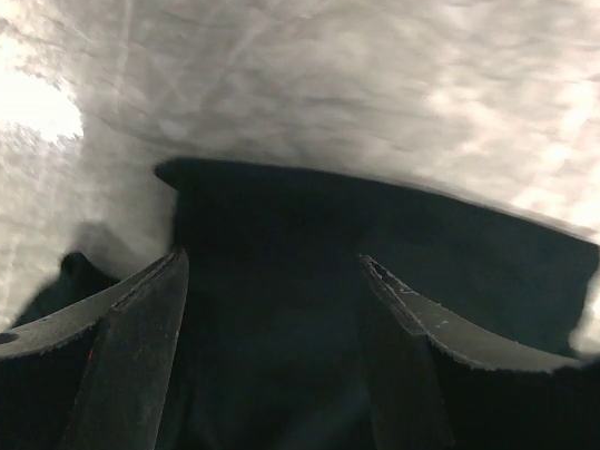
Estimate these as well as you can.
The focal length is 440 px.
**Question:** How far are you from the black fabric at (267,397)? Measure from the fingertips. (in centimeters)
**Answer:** approx 8.7 centimeters

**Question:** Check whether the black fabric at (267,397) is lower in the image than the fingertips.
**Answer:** yes

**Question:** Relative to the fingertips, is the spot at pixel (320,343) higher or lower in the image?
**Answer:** lower

